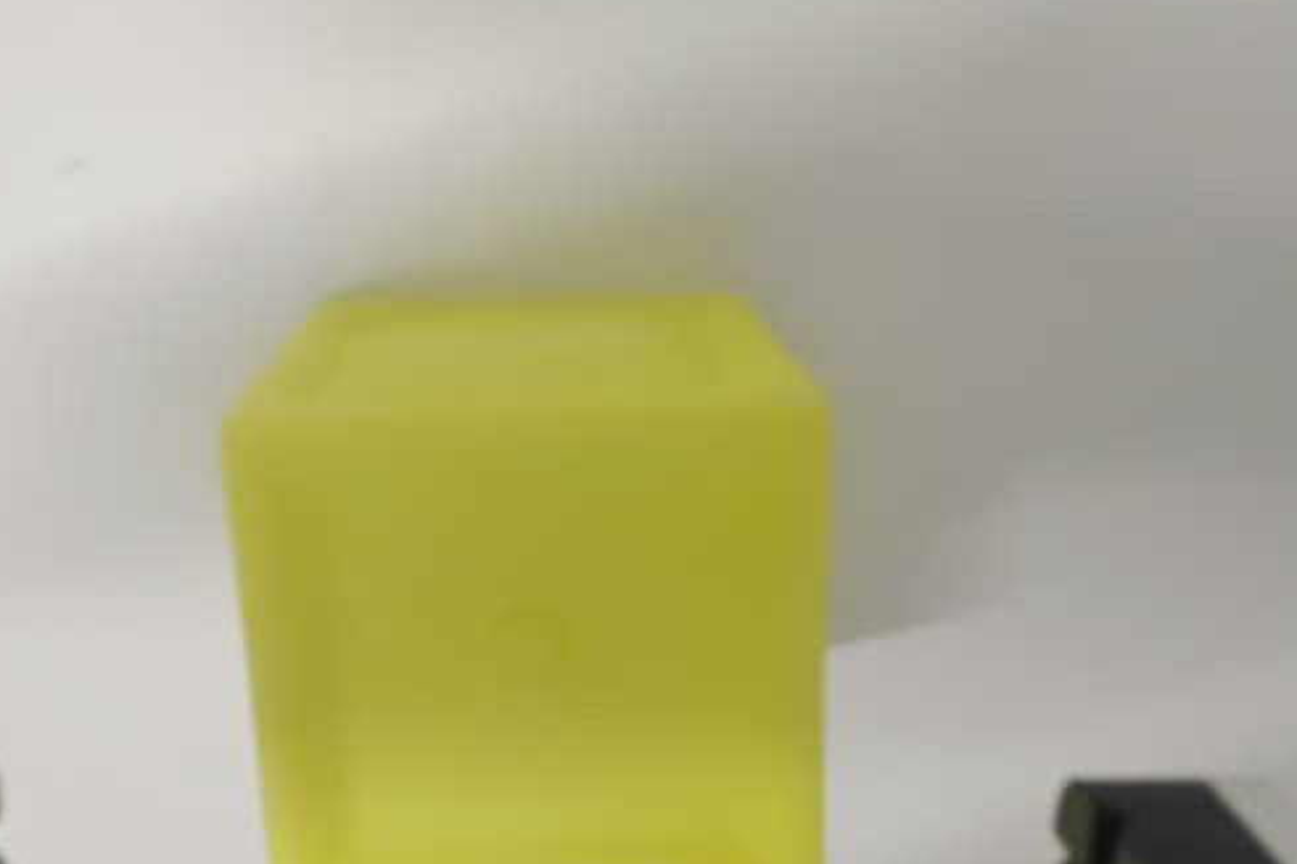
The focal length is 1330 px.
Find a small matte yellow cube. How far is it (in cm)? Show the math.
Position in the image: (526, 521)
Endpoints: (243, 618), (821, 613)
Size in pixels = sqrt((821 - 243)^2 + (618 - 613)^2) = 578 px
Physical size: about 5.1 cm
Depth = focal length * physical size / size in pixels = 1330 * 5.1 / 578 = 11.7 cm
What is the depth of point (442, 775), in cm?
12.0
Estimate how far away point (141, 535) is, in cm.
17.3
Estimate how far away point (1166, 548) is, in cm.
17.1
